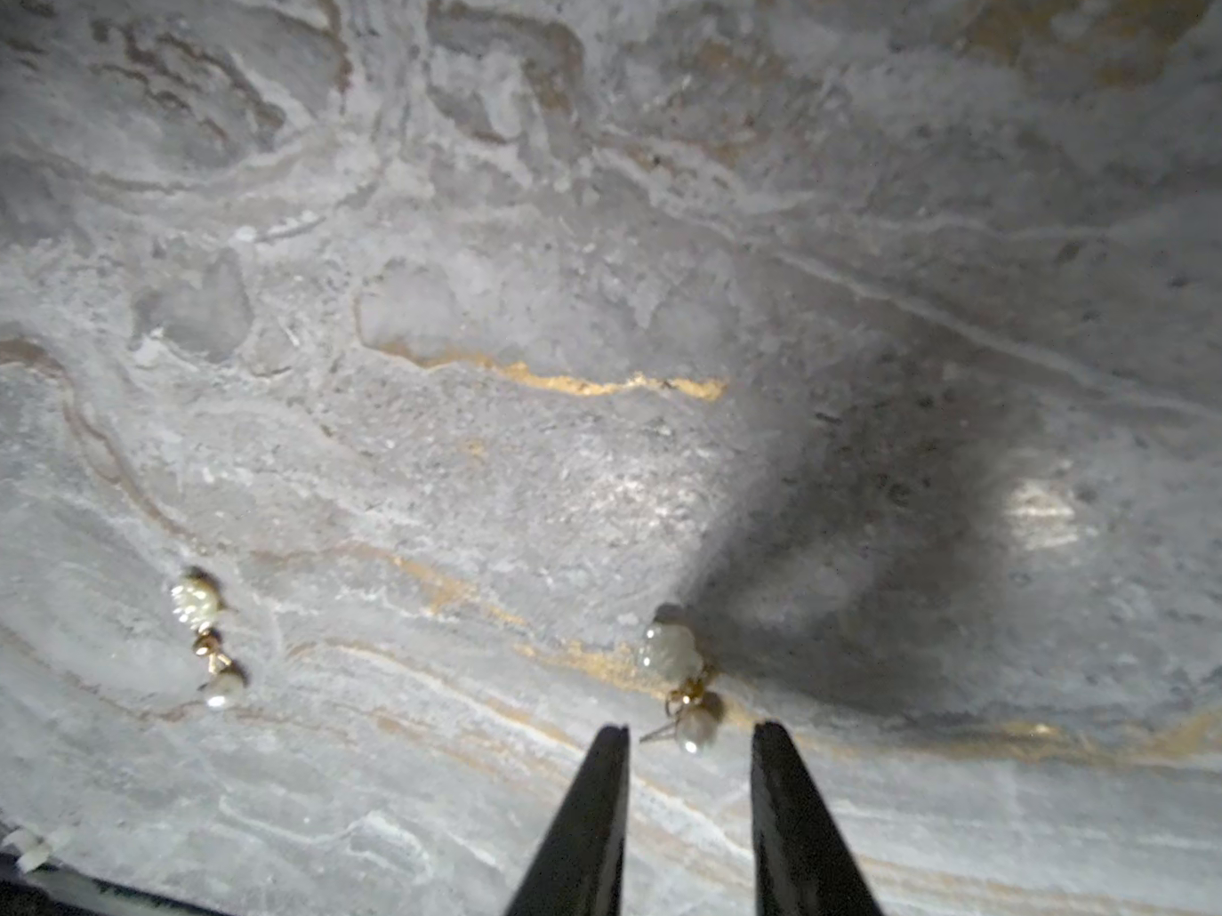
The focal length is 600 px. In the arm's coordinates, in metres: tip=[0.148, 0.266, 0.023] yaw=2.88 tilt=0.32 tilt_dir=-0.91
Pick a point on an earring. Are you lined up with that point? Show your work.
Earring: pixel (671, 646)
Going straight down, the gripper lands at: (726, 682)
Error right in the picture ≈ -0.010 m
Error up in the picture ≈ 0.006 m
Picture right, in the arm's axes = (cos(yaw), sin(yaw)) = (cos(2.88), sin(2.88)) = (-0.966, 0.259)
Picture up, in the arm's axes = (-sin(yaw), cos(yaw)) = (-0.259, -0.966)
Move = error right * picture right + error up * picture up = -0.010 * (-0.966, 0.259) + 0.006 * (-0.259, -0.966) = (0.008, -0.008) m
Target = tip + move = (0.148, 0.266) + (0.008, -0.008) = (0.156, 0.258) m
Distance to move = sqrt(0.008^2 + (-0.008)^2) = 0.011 m
Lined up (within 0.02 m)? 0.011 < 0.02, so yes
